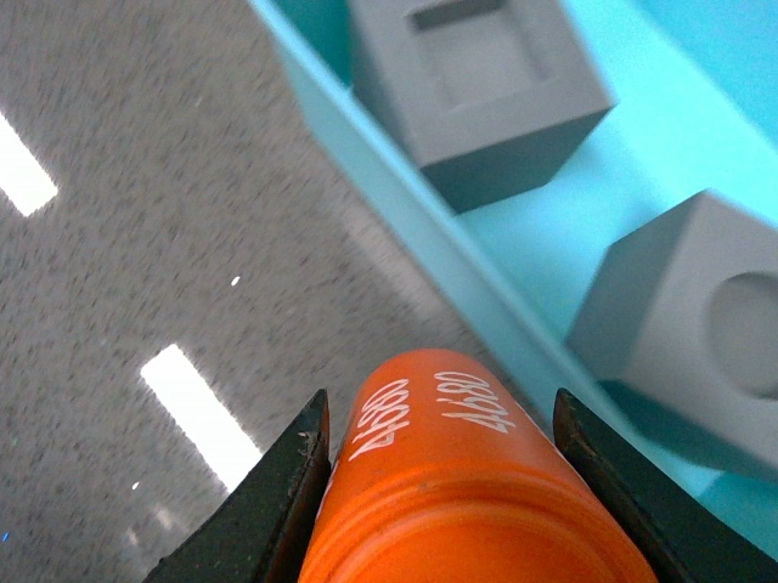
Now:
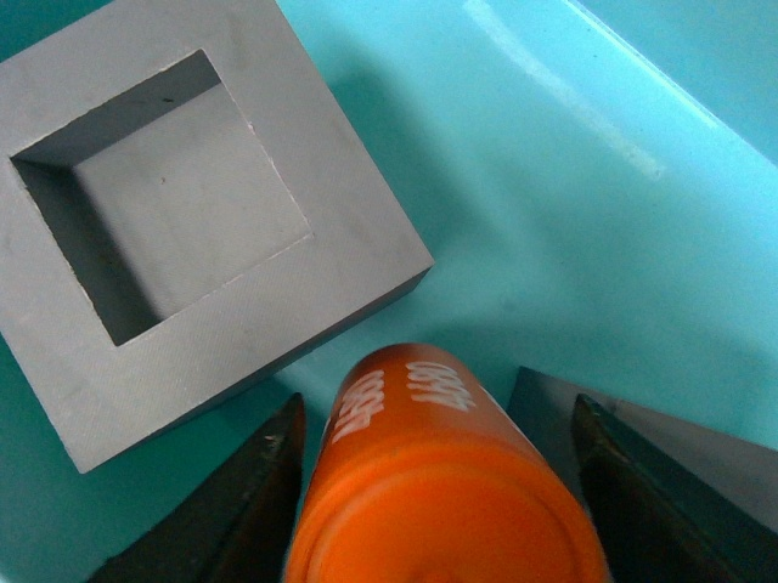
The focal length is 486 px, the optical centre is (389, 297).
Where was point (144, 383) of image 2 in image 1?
[459, 127]
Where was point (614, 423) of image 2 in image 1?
on the gripper
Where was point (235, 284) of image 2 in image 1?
[510, 94]
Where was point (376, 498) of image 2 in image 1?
moved
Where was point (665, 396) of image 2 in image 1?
hidden
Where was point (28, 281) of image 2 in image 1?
[406, 73]
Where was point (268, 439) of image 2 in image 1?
on the gripper
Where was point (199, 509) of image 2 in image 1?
on the gripper
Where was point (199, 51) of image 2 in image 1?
out of view
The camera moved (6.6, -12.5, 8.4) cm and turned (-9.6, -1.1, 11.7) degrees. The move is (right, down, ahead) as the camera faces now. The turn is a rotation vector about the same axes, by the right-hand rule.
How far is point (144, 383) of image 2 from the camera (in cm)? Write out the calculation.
Match in image 1: (459, 127)
Lens distortion: small
With the camera's turn undone = (459, 127) rotated by (9.6, 1.1, -11.7) degrees = (427, 16)
Parallax in y = 16 - 383 = -367 px
Pixels from centre = 16 - 297 = -281 px
Depth = (focal length × move down - pixels from centre × move ahead) / parallax = (486 × (-12.5) - (-281) × 8.4) / (-367) = (-6075 - (-2360.4)) / (-367) = -3714.6 / (-367) = 10.1 cm
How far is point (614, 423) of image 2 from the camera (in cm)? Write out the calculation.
Match in image 1: it moves with the camera, so can't triangulate
Depth by eye ≈ 8.9 cm
